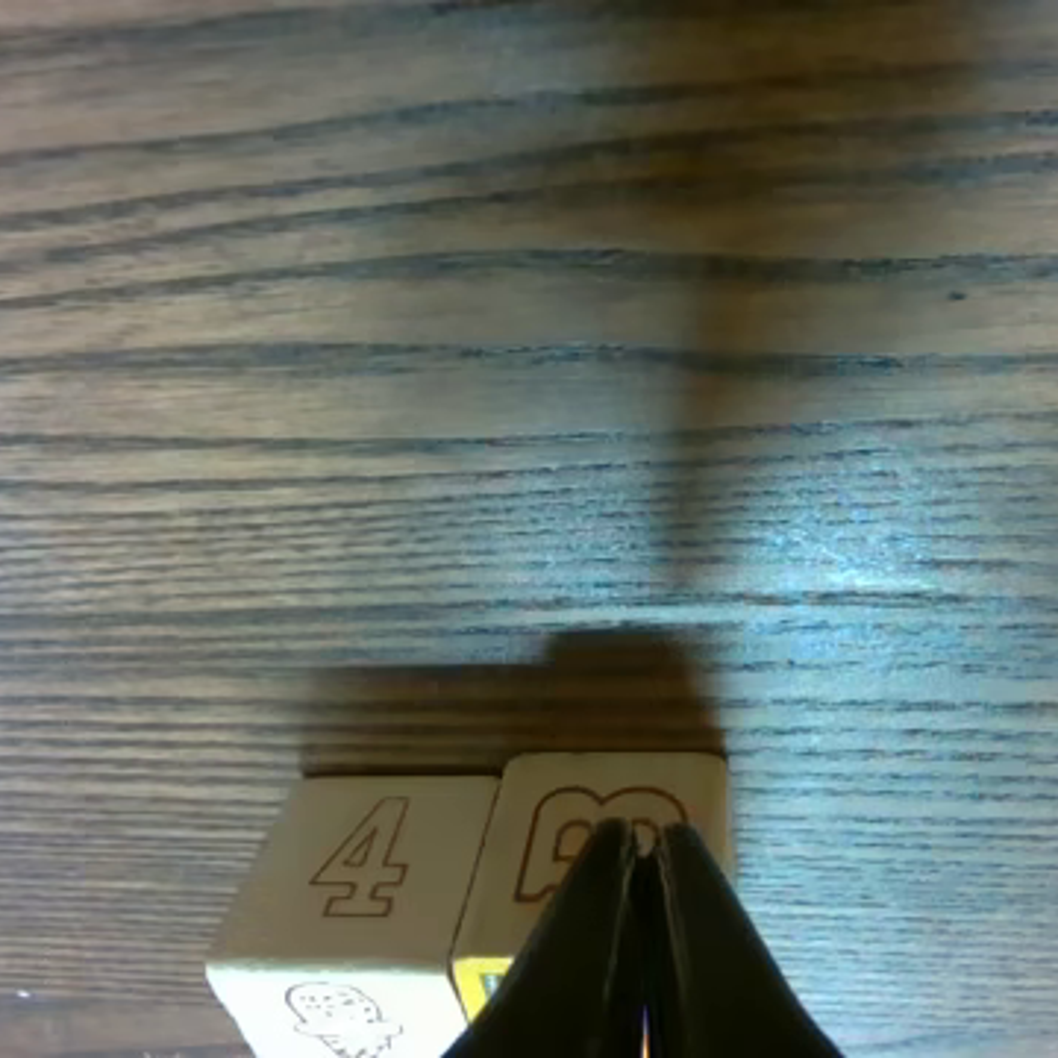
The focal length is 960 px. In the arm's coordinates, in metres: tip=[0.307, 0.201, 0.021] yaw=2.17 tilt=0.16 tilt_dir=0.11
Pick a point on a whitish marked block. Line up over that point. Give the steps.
Whitish marked block: at (327, 968)
Spot straight below the gripper: (658, 683)
Offset right in the picture: about -0.036 m
Offset up in the picture: about -0.020 m
Picture right, in the arm's axes = (cos(yaw), sin(yaw)) = (cos(2.17), sin(2.17)) = (-0.564, 0.826)
Picture up, in the arm's axes = (-sin(yaw), cos(yaw)) = (-0.826, -0.564)
Move = offset right * picture right + offset up * picture up = -0.036 * (-0.564, 0.826) + (-0.020) * (-0.826, -0.564) = (0.037, -0.018) m
Goal = tip + move = (0.307, 0.201) + (0.037, -0.018) = (0.344, 0.183) m
Distance to move = sqrt(0.037^2 + (-0.018)^2) = 0.041 m
Lined up before moving (within 0.02 m)? 0.041 >= 0.02, so no
